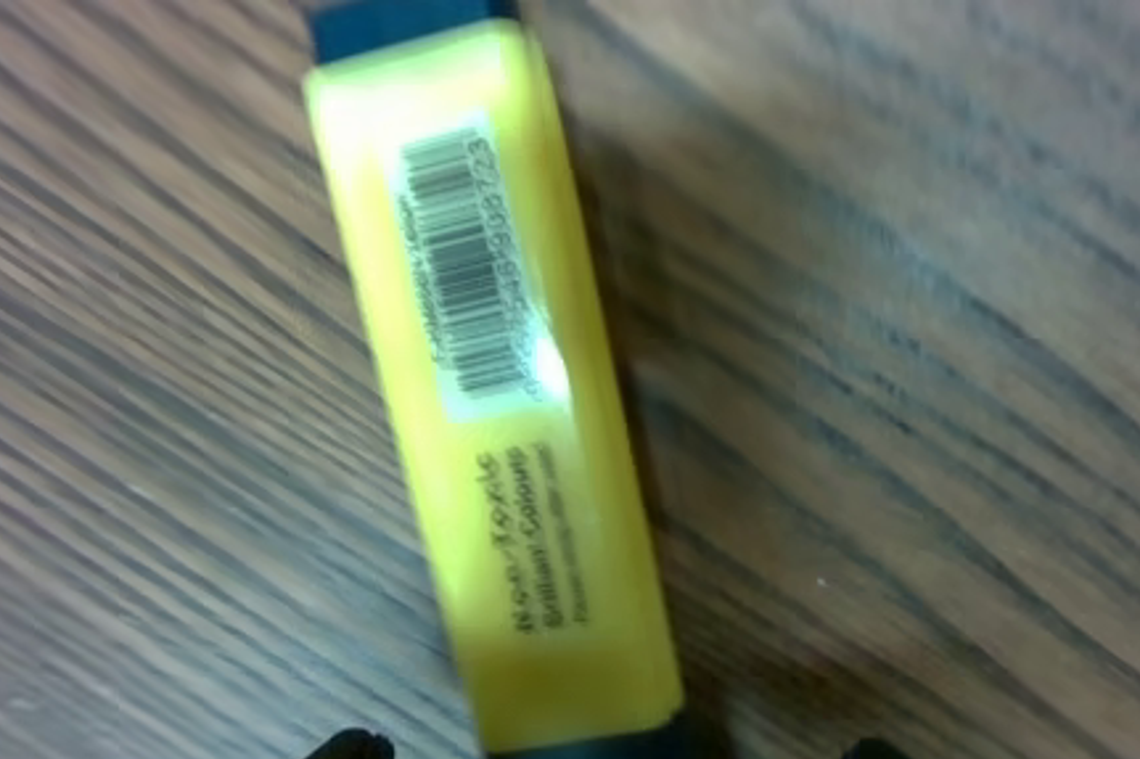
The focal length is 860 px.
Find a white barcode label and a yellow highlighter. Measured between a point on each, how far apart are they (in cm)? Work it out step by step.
White barcode label: pixel (482, 326), depth ≈ 8.7 cm
Yellow highlighter: pixel (435, 120), depth ≈ 8.5 cm
Gap in the image plane ≈ 2.1 cm
Depth gap = 8.7 - 8.5 = 0.2 cm
Straight-line distance = √(gap in the image plane² + depth gap²) = √(2.1² + 0.2²) = 2.1 cm
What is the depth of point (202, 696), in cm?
11.8
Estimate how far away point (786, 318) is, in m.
0.101
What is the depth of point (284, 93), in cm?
10.1
